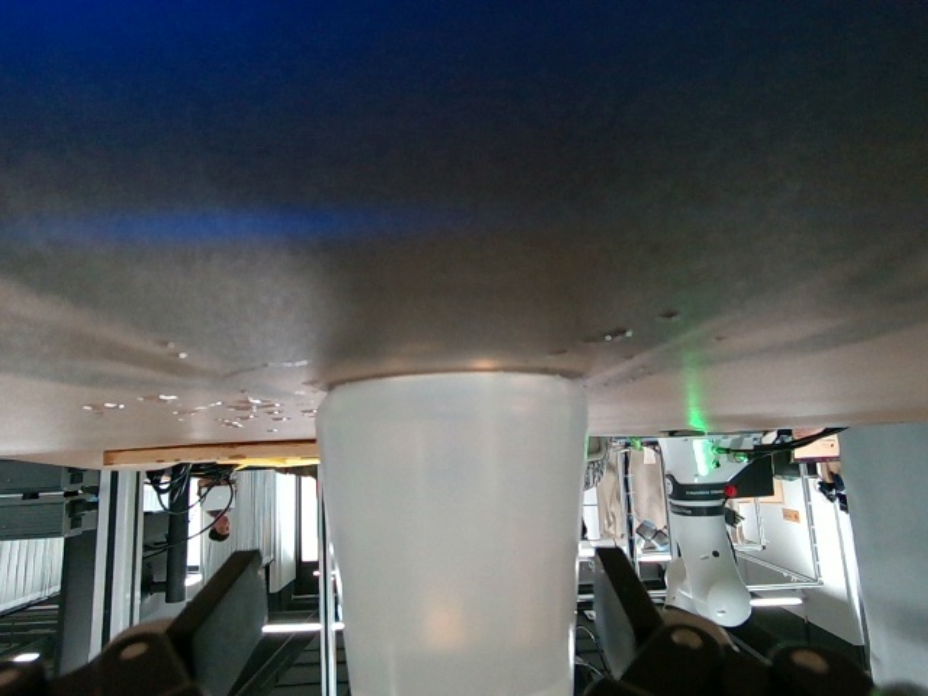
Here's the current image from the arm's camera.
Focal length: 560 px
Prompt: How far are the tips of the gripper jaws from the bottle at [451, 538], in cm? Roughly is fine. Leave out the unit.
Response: 5

